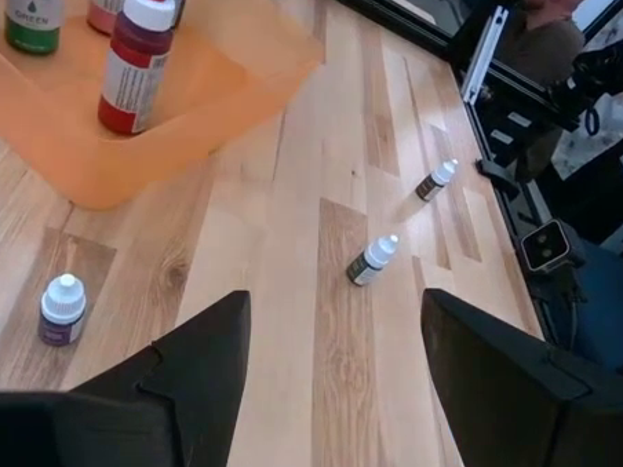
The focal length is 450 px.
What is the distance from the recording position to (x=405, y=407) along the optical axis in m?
0.295

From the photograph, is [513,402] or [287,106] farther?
[287,106]

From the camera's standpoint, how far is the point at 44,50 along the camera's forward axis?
31.8cm

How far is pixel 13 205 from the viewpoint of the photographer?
0.248 m

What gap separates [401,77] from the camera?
2.053 ft

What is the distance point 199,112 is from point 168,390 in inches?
9.33

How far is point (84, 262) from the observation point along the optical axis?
0.815 ft

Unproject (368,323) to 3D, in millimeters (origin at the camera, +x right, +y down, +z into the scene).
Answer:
(41, 65, 323)

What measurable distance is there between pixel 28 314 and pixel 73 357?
32 mm

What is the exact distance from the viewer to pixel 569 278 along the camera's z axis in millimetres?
427

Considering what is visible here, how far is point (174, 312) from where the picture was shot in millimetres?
257

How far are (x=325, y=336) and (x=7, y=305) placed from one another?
18.4 centimetres

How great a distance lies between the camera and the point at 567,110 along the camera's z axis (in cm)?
83.0

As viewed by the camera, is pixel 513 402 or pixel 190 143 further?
pixel 190 143

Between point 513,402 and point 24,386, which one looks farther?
point 24,386

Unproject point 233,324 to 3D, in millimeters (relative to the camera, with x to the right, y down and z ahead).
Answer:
(-15, 18, 86)

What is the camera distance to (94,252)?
254 mm

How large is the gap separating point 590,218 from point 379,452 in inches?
94.18

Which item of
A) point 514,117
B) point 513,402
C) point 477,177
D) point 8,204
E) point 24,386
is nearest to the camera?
point 513,402

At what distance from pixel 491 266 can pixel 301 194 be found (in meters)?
0.211

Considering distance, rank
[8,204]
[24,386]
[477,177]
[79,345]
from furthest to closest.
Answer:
[477,177], [8,204], [79,345], [24,386]

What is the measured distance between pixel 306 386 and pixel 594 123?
0.835 m

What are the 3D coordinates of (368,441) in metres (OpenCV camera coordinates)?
(0.034, 0.125, 0.267)
